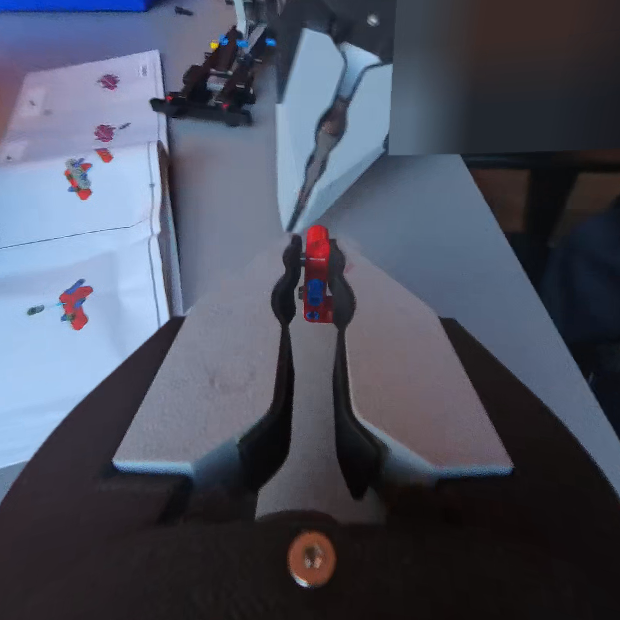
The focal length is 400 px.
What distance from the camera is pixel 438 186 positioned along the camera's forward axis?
26.6cm

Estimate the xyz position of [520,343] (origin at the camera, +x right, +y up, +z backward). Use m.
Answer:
(0.104, -0.016, -0.198)

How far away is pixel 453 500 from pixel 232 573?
3.3 cm

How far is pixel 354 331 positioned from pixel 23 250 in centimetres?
22.0

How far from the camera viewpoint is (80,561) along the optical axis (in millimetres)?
56

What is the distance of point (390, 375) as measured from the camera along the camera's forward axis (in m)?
0.081

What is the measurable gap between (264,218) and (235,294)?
0.160m

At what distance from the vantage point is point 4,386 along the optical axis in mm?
191

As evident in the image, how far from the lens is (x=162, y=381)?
0.081m

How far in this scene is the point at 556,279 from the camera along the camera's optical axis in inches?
11.45

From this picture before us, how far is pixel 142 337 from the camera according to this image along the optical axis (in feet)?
0.657

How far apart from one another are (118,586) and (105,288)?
191 mm

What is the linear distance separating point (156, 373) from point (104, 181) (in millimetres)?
205

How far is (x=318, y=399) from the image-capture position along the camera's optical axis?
0.186 metres

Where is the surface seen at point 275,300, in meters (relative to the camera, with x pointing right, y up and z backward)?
(-0.009, 0.003, -0.101)

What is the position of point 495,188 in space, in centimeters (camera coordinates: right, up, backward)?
(65.2, 43.3, -136.7)

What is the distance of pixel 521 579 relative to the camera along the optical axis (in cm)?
5.0
